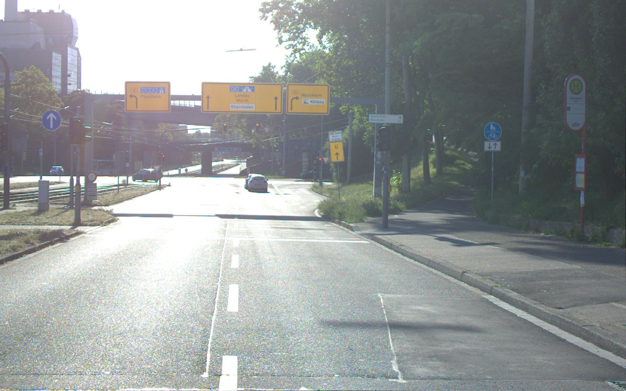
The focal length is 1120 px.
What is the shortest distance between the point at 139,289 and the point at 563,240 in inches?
485

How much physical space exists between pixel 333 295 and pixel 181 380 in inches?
246

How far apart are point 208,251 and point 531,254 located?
6.28 m

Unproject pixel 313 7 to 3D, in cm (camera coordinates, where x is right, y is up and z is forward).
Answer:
(14, 1045, 6403)

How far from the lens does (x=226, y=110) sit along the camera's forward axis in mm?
61891

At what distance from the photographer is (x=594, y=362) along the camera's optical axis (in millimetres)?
9717

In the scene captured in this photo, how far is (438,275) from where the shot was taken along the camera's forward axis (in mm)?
17881

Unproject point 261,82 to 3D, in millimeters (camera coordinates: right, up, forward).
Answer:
(-2731, 5994, 61873)

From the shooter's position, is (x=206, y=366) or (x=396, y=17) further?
(x=396, y=17)

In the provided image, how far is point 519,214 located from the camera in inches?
1218

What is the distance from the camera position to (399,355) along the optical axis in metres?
9.60

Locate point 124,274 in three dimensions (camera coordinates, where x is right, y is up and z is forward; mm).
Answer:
(-2769, -1219, 16555)

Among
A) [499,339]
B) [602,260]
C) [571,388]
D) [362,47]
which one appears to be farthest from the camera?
[362,47]

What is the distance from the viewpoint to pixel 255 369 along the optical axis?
8.64 meters

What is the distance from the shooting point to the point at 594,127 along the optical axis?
2322 cm

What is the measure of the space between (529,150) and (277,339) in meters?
27.8

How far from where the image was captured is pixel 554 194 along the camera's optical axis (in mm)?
35208

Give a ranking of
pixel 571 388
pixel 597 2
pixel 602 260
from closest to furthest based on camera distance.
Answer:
pixel 571 388 < pixel 602 260 < pixel 597 2

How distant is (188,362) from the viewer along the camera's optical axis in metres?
9.08

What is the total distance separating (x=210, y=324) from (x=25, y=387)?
3.38 meters

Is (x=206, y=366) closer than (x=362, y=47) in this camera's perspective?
Yes

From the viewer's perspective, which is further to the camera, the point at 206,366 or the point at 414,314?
the point at 414,314

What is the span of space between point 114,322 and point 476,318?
4029 millimetres
